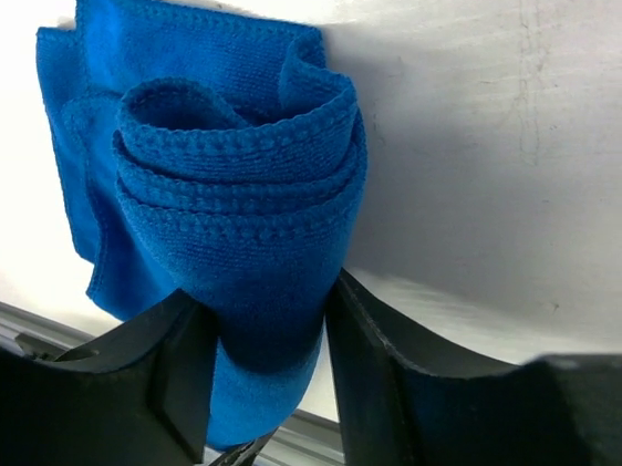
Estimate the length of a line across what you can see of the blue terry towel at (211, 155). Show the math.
True size ~ 14.7 cm
Edge pixels: (181, 6), (268, 430)
Size in the image = sqrt((268 - 181)**2 + (430 - 6)**2) = 433 px
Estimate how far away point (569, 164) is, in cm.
10.0
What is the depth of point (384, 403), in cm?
7.1
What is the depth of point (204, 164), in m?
0.09
